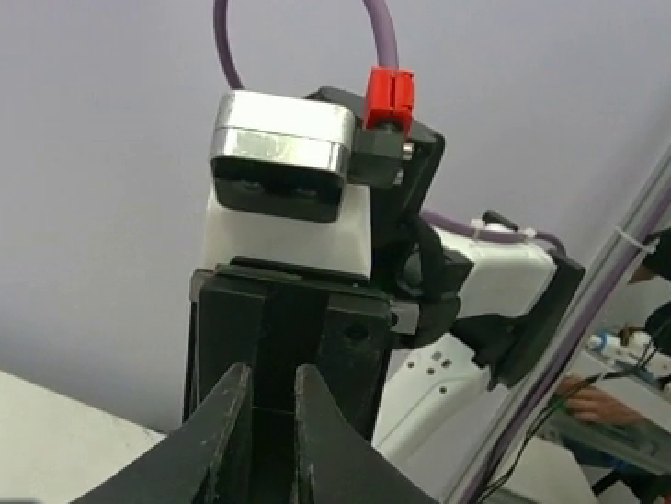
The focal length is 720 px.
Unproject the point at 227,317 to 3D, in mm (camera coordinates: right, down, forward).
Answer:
(-35, 21, 228)

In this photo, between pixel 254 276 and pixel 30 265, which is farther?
pixel 30 265

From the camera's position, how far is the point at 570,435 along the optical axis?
134.4 centimetres

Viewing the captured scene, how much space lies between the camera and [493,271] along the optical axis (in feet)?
1.562

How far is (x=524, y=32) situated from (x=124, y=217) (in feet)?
1.478

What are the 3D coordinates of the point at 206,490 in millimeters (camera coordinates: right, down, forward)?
(-16, 29, 85)

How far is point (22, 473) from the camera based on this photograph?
656mm

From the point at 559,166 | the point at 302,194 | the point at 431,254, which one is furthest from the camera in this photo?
the point at 559,166

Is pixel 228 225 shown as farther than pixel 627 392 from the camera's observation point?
No

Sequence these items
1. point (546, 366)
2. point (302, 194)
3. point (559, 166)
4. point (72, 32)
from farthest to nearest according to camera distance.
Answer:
point (546, 366) > point (559, 166) > point (72, 32) > point (302, 194)

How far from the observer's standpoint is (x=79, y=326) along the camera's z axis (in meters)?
0.808

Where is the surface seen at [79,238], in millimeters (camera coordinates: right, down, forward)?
(-281, -15, 777)

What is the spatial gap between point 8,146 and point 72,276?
0.154 m

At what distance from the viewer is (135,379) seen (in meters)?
0.831

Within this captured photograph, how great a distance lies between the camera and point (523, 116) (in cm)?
73.9

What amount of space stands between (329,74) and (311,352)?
529 millimetres

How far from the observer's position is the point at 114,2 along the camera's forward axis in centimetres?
70.2

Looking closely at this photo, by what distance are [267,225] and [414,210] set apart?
0.383 ft

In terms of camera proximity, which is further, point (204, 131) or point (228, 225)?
point (204, 131)

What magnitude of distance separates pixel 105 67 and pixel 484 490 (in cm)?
64.4

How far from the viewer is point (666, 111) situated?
2.420ft

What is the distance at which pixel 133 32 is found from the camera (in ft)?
2.329

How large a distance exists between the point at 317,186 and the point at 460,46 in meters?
0.544
